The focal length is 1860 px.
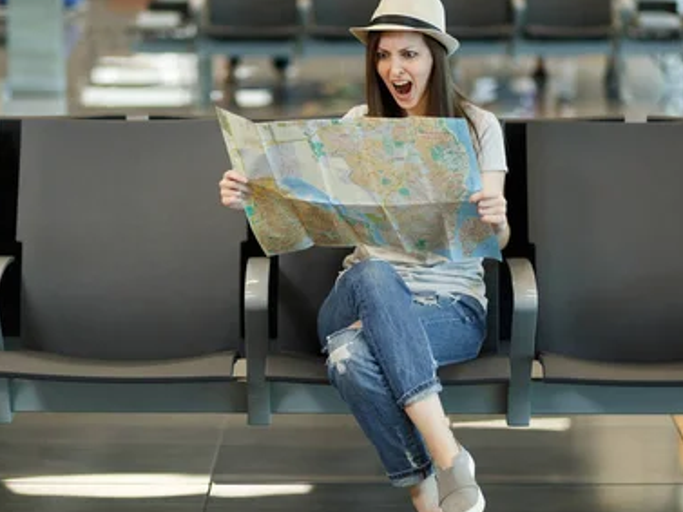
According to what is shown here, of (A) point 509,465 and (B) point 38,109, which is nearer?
(A) point 509,465

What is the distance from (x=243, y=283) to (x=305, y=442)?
565 mm

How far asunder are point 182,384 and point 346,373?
384mm

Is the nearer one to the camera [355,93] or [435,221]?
[435,221]

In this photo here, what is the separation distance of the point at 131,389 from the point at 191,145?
2.28 ft

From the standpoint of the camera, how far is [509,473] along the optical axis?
4569 mm

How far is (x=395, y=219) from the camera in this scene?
401cm

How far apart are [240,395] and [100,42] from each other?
9309 mm

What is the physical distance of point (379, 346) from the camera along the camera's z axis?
3952 millimetres

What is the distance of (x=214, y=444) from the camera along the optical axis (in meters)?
4.80

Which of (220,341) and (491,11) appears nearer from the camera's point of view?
(220,341)

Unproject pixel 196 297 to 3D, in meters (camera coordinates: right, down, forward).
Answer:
(-0.35, 0.10, 4.45)

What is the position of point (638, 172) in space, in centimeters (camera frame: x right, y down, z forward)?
(72, -20, 449)

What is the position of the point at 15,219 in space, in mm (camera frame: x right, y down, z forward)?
(-808, -90, 4625)

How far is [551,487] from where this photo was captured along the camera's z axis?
4464mm

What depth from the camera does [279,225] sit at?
13.3 ft

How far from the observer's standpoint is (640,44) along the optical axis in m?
10.3

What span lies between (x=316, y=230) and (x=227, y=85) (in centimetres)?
722

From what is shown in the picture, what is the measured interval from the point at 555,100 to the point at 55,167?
641 cm

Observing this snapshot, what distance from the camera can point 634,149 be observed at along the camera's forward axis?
4495 mm

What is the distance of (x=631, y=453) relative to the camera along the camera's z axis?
4.71 metres
